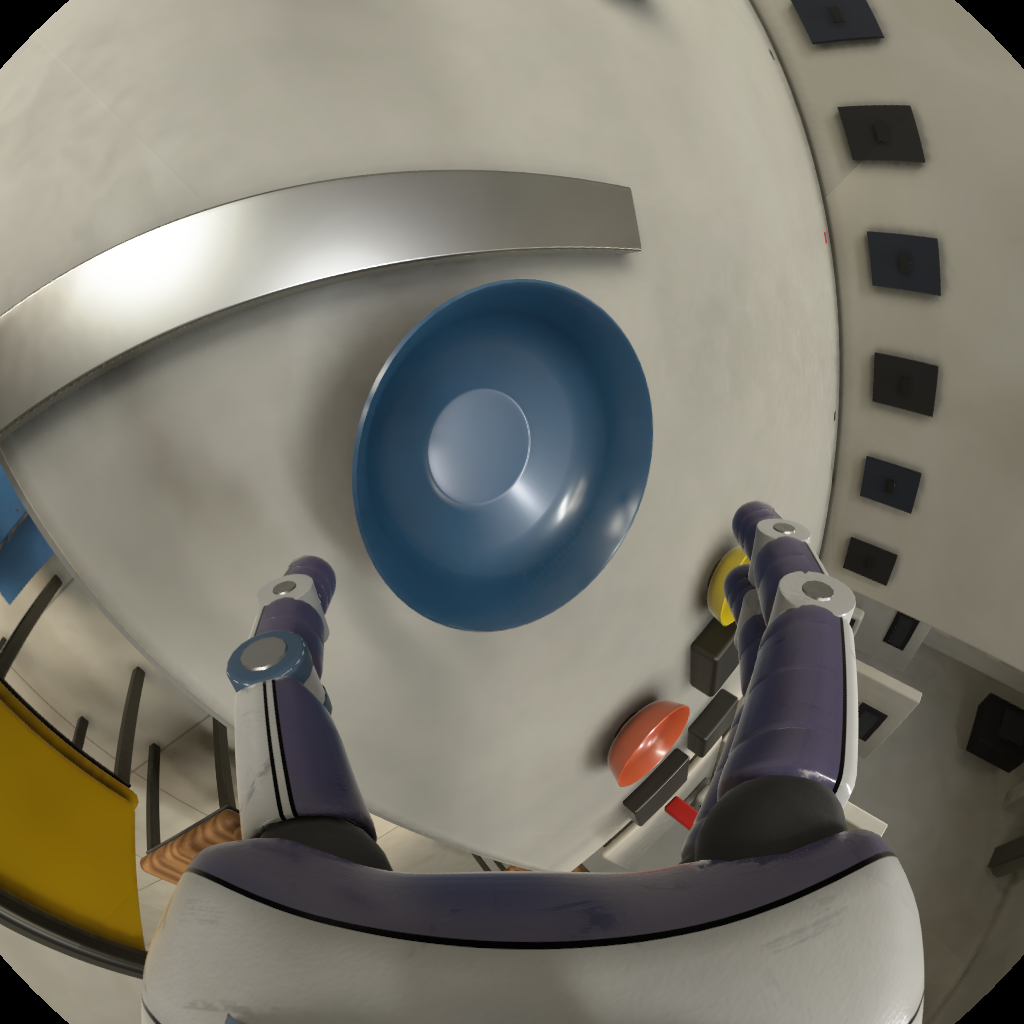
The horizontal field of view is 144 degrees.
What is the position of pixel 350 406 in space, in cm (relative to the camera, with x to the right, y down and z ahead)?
(-7.9, -5.2, 18.5)

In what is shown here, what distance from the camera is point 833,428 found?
2.371 feet

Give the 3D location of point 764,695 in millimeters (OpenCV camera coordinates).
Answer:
(37, 27, 47)

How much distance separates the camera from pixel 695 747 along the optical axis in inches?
27.21

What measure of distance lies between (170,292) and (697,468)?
0.426 metres

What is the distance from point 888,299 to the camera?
47.3cm

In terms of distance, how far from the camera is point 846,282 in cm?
53.2

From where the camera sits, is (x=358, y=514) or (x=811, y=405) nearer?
(x=358, y=514)

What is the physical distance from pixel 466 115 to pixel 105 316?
8.37 inches

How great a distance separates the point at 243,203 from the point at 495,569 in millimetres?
230

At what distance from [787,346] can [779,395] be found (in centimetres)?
7.5

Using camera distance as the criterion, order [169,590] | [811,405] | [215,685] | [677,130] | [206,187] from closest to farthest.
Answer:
[206,187]
[169,590]
[215,685]
[677,130]
[811,405]

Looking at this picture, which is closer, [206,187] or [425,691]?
[206,187]

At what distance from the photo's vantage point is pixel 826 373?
0.604 meters

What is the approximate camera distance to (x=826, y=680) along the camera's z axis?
4.3cm

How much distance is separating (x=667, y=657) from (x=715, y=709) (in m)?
0.354

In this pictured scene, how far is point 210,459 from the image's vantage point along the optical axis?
152mm

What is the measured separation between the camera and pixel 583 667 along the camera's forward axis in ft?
1.214

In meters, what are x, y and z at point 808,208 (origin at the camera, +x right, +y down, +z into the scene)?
(0.509, -0.521, 0.428)

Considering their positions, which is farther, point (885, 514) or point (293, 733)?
point (885, 514)

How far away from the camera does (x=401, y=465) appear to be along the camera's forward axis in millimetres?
196

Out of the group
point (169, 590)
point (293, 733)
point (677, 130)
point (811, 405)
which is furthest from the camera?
point (811, 405)

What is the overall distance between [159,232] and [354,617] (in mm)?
222
